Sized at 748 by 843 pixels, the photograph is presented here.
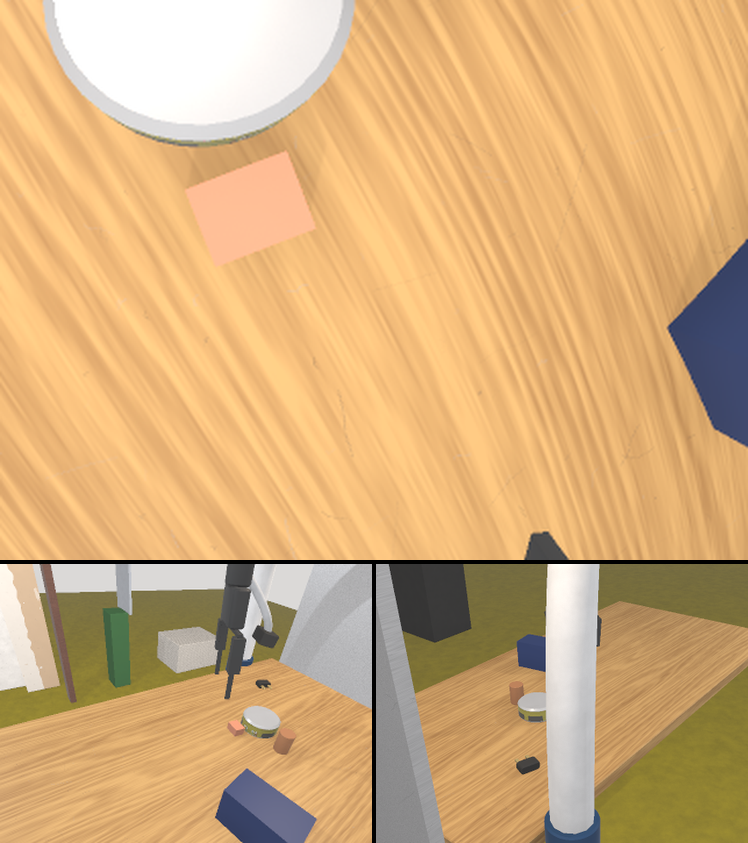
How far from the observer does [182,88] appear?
0.159 m

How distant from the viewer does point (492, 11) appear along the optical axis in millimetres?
213

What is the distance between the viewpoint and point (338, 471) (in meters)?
0.223

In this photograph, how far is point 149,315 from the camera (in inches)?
7.82

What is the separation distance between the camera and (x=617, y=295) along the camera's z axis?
0.241m

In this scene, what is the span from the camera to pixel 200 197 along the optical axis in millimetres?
180

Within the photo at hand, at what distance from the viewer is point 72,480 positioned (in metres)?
0.199

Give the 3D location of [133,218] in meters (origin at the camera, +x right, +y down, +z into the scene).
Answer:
(-0.074, -0.020, 0.193)

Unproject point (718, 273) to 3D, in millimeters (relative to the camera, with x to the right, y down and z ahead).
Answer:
(146, -5, 252)

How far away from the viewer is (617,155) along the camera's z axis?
23.2cm

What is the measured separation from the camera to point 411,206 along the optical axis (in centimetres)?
21.5
